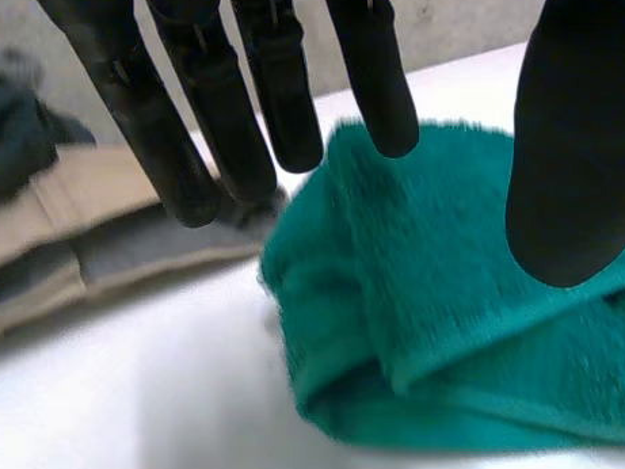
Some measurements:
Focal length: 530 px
<question>Judging from the image, how far is the point at (235,349) from the point at (445,72)? (Unit: centimetres) Format: JSON</question>
<answer>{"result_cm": 57}</answer>
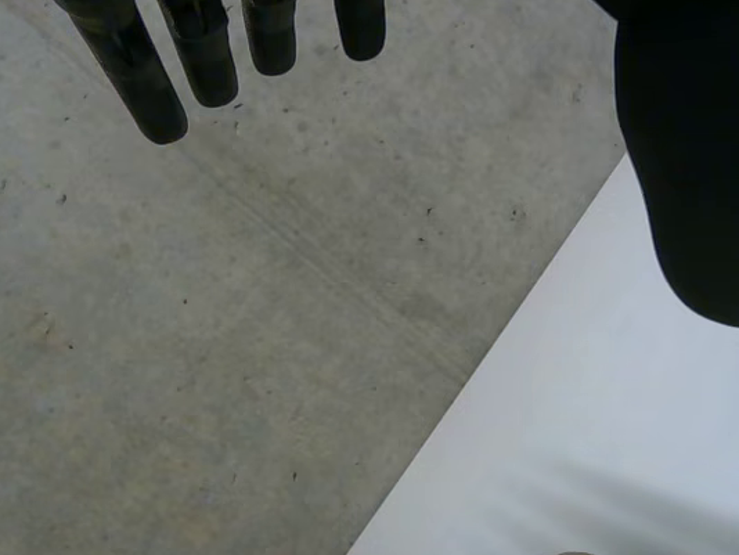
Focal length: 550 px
<question>Judging from the image, how far is the point at (201,323) from the point at (204,233)? (Unit: centimetres) Format: JSON</question>
<answer>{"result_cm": 10}</answer>
